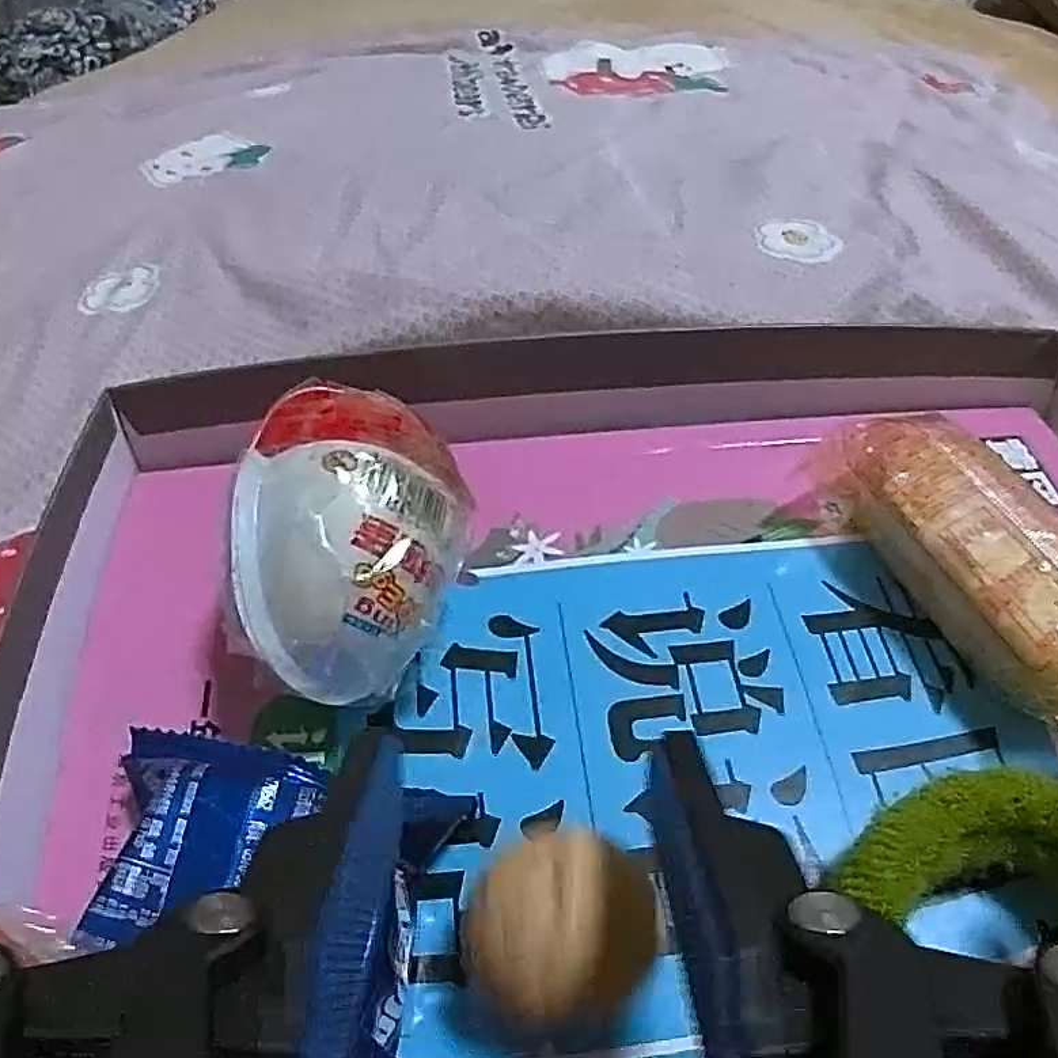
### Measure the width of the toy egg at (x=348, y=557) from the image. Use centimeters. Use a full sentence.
The toy egg at (x=348, y=557) measures 4.8 cm across.

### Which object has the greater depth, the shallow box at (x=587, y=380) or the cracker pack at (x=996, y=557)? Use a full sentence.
In this photo, of the shallow box at (x=587, y=380) and the cracker pack at (x=996, y=557), the more distant one is the shallow box.

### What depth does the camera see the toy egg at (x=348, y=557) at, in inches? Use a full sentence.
The depth of the toy egg at (x=348, y=557) is 6.1 in.

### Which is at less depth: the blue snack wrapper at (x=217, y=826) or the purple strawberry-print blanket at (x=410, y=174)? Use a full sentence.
Between the blue snack wrapper at (x=217, y=826) and the purple strawberry-print blanket at (x=410, y=174), the one closer to the camera is the blue snack wrapper.

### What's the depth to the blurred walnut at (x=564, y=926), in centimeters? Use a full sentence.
The distance between the lens and the blurred walnut at (x=564, y=926) is 11.7 cm.

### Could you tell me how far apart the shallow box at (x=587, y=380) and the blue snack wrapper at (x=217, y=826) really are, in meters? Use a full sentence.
The distance of the shallow box at (x=587, y=380) from the blue snack wrapper at (x=217, y=826) is about 0.155 m.

